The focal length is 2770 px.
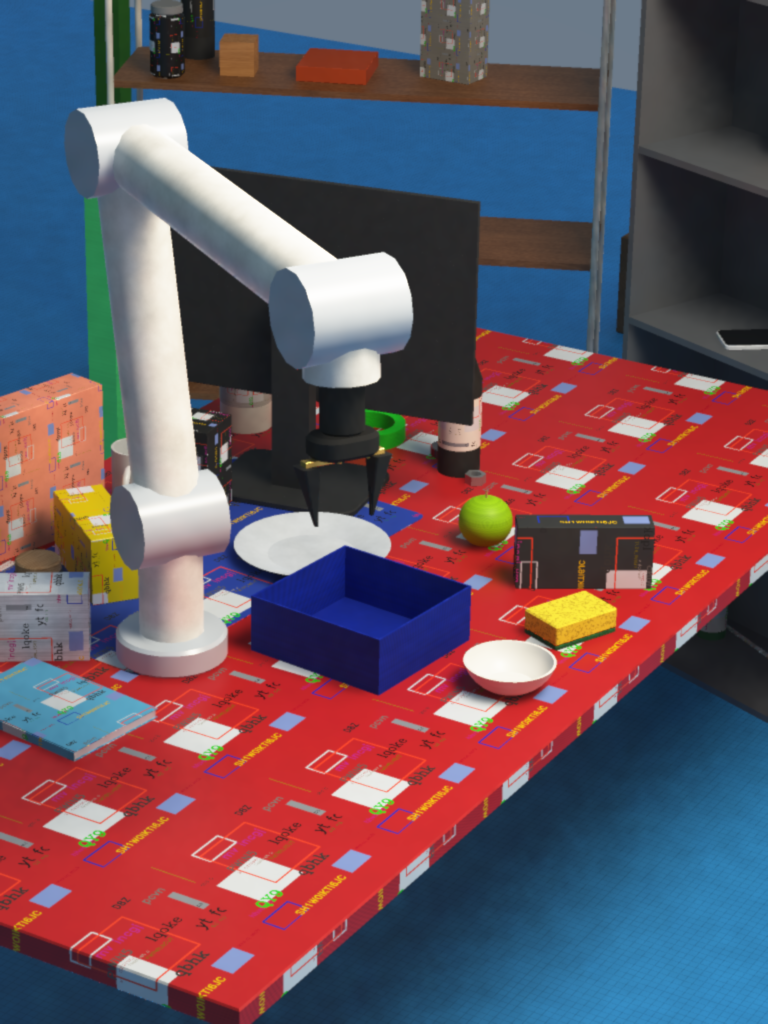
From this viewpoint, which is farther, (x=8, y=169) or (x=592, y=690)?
(x=8, y=169)

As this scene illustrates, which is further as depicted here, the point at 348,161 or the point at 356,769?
the point at 348,161

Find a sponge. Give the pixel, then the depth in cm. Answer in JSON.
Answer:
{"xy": [570, 620], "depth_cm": 338.0}

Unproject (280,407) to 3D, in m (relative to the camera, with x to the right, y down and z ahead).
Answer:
(-0.140, -0.142, 3.753)

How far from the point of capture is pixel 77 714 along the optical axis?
318.0cm

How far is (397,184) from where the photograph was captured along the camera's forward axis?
7.227 meters

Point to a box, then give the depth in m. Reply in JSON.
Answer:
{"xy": [92, 543], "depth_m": 3.433}

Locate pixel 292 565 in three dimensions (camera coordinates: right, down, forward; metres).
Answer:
(-0.118, 0.069, 3.578)

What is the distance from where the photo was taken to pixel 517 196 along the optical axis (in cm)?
714.8

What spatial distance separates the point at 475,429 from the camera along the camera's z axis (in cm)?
384.5

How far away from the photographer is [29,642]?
331.2 cm

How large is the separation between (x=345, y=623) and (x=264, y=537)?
26.2 centimetres

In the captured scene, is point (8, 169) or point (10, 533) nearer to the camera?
point (10, 533)

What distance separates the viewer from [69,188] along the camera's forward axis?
281.32 inches

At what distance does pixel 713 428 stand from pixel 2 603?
1.228 metres

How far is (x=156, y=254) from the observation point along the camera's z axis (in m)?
3.182

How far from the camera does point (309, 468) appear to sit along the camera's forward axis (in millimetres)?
2811

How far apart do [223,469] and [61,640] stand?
493 mm

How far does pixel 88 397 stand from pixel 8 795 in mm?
743
